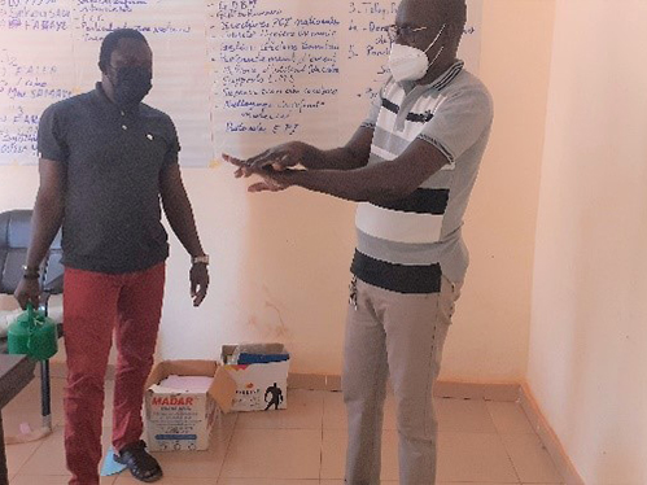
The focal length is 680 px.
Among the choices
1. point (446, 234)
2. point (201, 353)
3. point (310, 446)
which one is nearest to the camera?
point (446, 234)

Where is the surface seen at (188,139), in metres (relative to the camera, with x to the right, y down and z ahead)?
(-0.56, -0.43, 2.82)

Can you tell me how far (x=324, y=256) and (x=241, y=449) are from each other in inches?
34.1

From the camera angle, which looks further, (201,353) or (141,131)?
(201,353)

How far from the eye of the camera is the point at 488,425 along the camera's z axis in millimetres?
2738

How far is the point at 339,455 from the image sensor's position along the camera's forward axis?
251 cm

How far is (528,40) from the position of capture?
264cm

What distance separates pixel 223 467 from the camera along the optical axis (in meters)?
2.44

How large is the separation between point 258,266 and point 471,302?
934mm

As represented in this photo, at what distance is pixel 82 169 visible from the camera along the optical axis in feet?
6.64

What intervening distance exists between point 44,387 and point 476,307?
1762mm

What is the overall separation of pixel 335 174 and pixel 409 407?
0.67 m

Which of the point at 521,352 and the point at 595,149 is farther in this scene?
the point at 521,352

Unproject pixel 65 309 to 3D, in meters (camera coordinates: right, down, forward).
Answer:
(-0.79, 0.20, 2.09)

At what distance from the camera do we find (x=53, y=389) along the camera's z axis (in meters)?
3.02

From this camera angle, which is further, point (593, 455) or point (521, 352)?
point (521, 352)

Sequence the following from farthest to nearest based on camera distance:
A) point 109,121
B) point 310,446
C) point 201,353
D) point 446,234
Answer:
point 201,353
point 310,446
point 109,121
point 446,234

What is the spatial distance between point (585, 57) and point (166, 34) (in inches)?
62.9

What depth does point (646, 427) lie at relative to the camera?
68.0 inches

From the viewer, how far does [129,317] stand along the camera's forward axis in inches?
87.7

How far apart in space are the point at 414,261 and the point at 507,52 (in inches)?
53.7

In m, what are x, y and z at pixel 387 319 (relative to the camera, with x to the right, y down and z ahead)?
(0.16, 0.20, 1.74)

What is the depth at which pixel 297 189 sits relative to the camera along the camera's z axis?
9.45 ft
